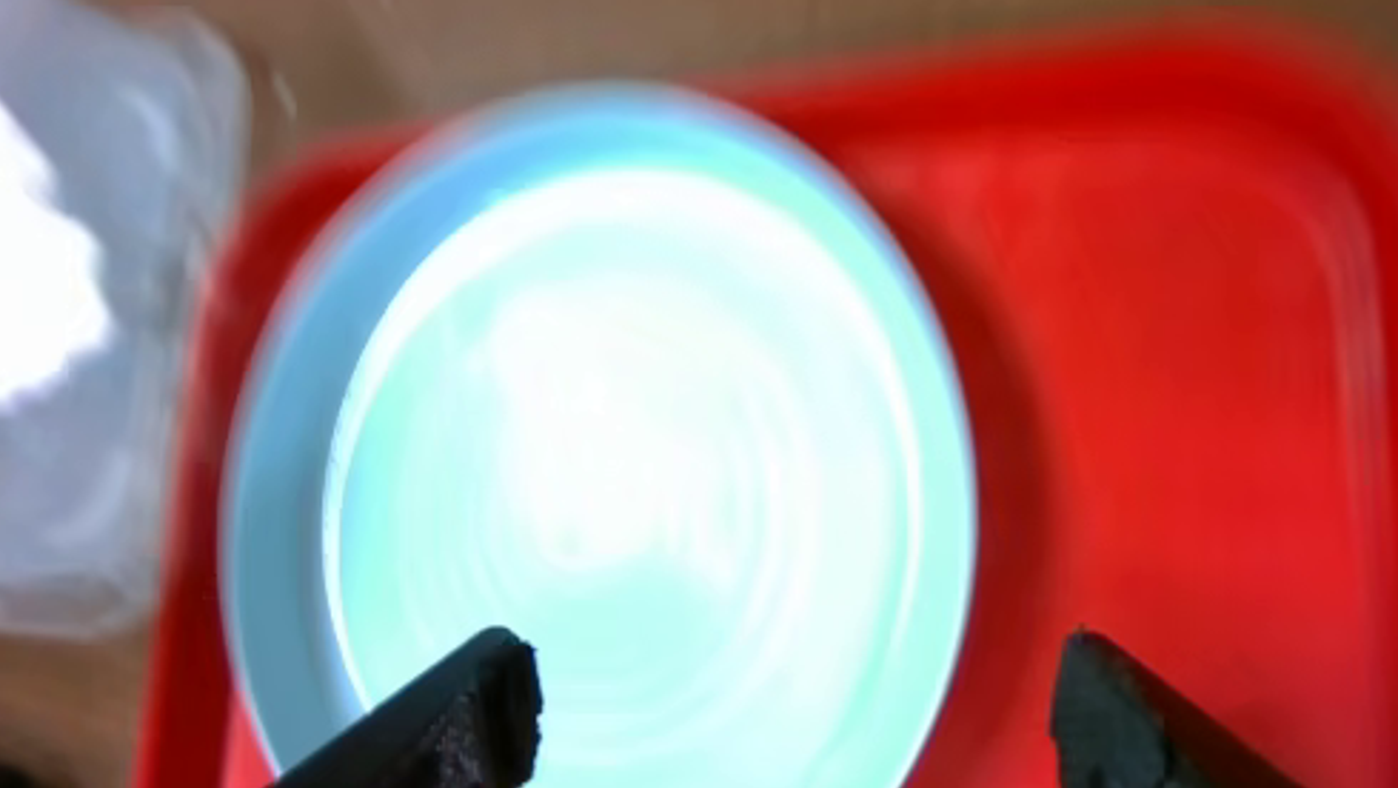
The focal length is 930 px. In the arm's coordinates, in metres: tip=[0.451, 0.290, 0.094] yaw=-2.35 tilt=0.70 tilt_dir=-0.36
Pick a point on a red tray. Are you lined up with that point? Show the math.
Red tray: pixel (1171, 198)
Spot straight below the gripper: (940, 606)
Offset right in the image ≈ 0.046 m
Offset up in the image ≈ 0.080 m
Image right, in the arm's axes = (cos(yaw), sin(yaw)) = (cos(-2.35), sin(-2.35)) = (-0.703, -0.711)
Image up, in the arm's axes = (-sin(yaw), cos(yaw)) = (0.711, -0.703)
Move = offset right × image right + offset up × image up = 0.046 × (-0.703, -0.711) + 0.080 × (0.711, -0.703) = (0.025, -0.089) m
Target = tip + move = (0.451, 0.290) + (0.025, -0.089) = (0.476, 0.201) m
Length of the move = √(0.025² + (-0.089)²) = 0.092 m
Lined up (within 0.02 m)? 0.092 ≥ 0.02, so no
